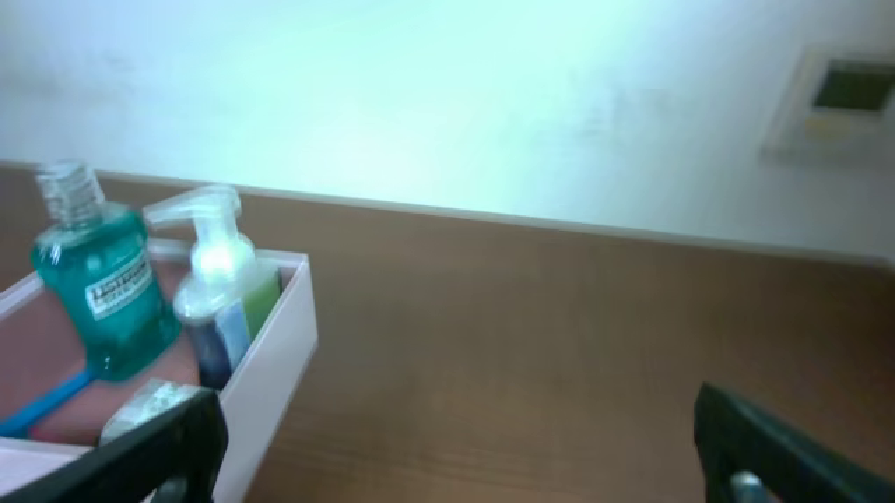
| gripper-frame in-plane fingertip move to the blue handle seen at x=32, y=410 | 0.309 m to the left / 0.178 m down. |
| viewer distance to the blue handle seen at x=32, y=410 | 0.338 m. |
